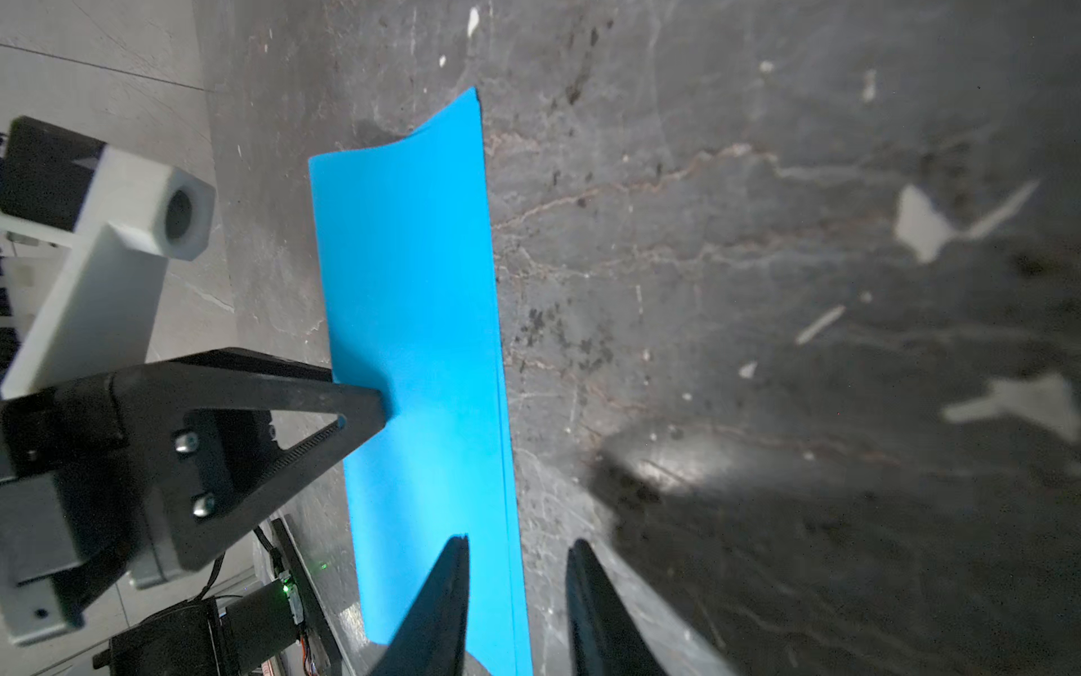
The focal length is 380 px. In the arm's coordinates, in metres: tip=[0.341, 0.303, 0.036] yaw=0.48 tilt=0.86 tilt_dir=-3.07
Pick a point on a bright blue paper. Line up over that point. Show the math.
Bright blue paper: pixel (403, 226)
Spot straight below the gripper: (568, 516)
Offset right in the image ≈ -0.072 m
Offset up in the image ≈ 0.080 m
Image right, in the arm's axes = (cos(yaw), sin(yaw)) = (cos(0.48), sin(0.48)) = (0.887, 0.462)
Image up, in the arm's axes = (-sin(yaw), cos(yaw)) = (-0.462, 0.887)
Move = offset right × image right + offset up × image up = -0.072 × (0.887, 0.462) + 0.080 × (-0.462, 0.887) = (-0.101, 0.038) m
Target = tip + move = (0.341, 0.303) + (-0.101, 0.038) = (0.240, 0.341) m
Distance to move = √((-0.101)² + 0.038²) = 0.108 m
Lined up already (within 0.02 m)? 0.108 ≥ 0.02, so no
